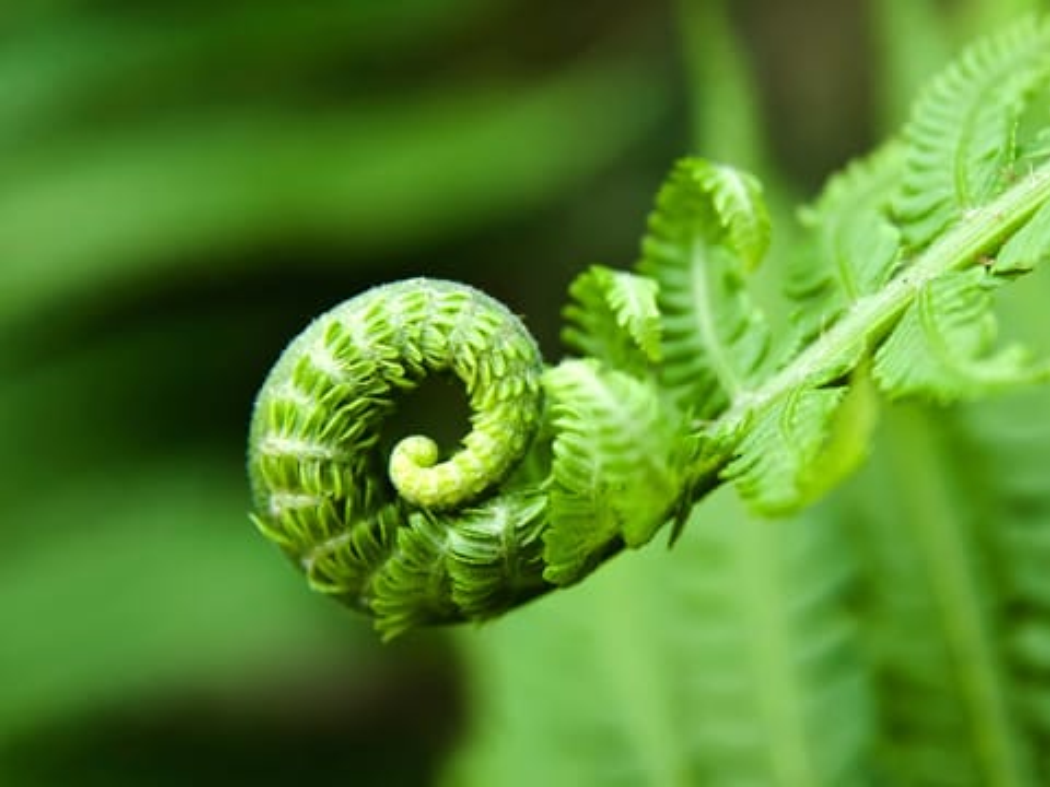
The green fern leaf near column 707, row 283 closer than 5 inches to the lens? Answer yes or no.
no
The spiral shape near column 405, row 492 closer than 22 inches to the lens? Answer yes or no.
yes
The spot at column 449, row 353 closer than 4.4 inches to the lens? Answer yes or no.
no
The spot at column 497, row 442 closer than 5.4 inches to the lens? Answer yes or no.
no
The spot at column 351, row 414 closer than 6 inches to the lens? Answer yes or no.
no
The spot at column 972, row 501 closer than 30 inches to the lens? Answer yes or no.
yes
